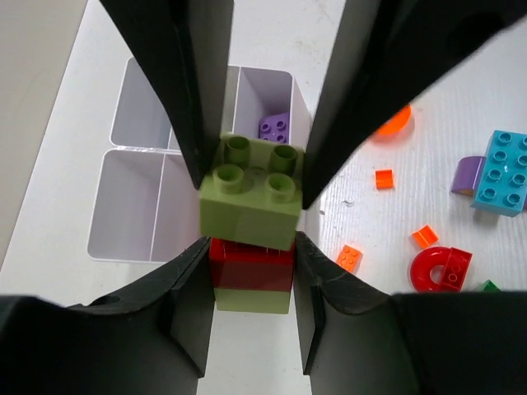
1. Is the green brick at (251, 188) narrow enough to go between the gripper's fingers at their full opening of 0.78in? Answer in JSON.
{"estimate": false}
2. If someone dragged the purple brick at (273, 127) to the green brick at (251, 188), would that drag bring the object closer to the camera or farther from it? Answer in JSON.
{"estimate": "closer"}
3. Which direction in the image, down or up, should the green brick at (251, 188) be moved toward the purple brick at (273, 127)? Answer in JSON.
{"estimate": "up"}
